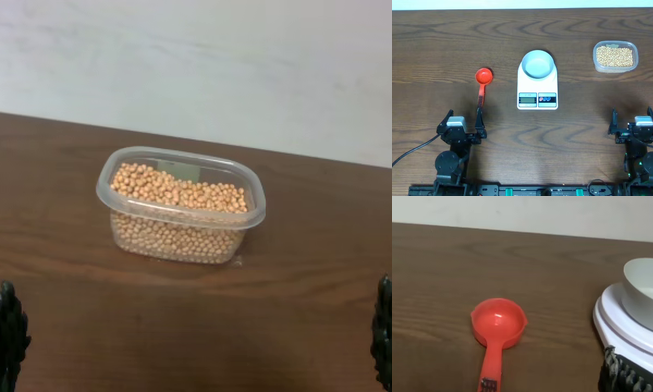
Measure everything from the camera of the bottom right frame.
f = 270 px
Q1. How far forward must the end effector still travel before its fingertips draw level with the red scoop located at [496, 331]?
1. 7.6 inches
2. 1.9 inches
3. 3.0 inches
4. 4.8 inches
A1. 1. 7.6 inches

